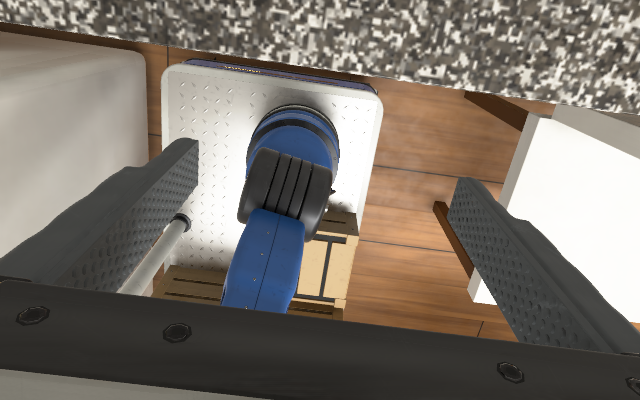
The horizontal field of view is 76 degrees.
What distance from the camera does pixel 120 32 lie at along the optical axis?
31.4 centimetres

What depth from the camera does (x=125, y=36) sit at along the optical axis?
31.6 centimetres

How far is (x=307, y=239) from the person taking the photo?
70.1 cm

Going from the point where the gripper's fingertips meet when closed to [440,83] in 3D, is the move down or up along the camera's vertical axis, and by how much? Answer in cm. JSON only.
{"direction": "up", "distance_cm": 8.2}

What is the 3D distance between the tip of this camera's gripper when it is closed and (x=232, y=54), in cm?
16.8

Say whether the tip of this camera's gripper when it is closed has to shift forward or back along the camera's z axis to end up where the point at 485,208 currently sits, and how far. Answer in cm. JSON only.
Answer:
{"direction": "back", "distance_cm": 3.7}

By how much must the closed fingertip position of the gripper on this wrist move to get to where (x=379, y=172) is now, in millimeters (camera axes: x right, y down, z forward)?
(191, -80, 1137)

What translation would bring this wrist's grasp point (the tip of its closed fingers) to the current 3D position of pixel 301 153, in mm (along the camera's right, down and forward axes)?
(-39, -79, 579)

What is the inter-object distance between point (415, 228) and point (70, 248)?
138.2cm

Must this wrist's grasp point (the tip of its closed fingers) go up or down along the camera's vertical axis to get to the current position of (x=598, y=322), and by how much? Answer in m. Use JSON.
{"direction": "down", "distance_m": 0.042}

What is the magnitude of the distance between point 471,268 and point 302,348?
103.8 cm

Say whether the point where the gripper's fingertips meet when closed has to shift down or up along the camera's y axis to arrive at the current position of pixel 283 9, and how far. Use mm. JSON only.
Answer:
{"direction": "up", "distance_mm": 132}

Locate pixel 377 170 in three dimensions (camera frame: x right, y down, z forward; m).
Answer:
(0.187, -0.096, 1.342)

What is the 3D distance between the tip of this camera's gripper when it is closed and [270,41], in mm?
160

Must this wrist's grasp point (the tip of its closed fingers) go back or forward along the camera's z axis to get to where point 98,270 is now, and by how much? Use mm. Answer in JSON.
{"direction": "back", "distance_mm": 93}

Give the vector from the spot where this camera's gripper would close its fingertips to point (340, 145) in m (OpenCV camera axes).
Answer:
(0.048, -0.126, 0.823)

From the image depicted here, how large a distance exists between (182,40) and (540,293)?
0.978 ft

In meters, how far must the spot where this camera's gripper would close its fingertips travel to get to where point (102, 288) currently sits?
0.117

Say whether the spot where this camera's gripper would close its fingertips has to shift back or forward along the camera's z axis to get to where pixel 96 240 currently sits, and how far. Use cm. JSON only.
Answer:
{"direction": "back", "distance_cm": 9.7}

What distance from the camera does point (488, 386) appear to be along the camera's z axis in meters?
0.069
